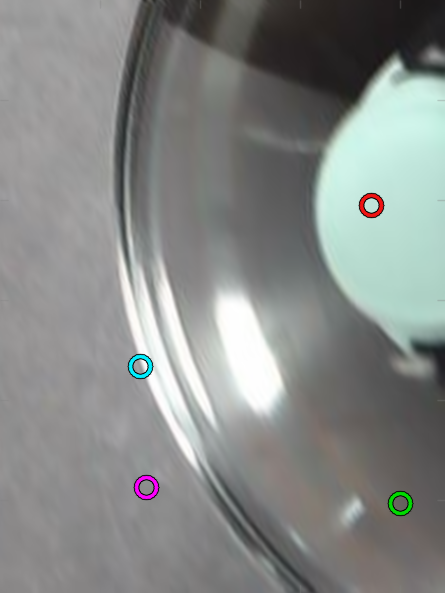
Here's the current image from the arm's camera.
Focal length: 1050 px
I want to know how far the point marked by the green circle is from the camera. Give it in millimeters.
183 millimeters.
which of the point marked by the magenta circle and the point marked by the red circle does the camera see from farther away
The point marked by the magenta circle.
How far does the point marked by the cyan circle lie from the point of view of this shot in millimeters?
397 millimeters.
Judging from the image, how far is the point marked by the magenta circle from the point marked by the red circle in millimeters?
301 millimeters.
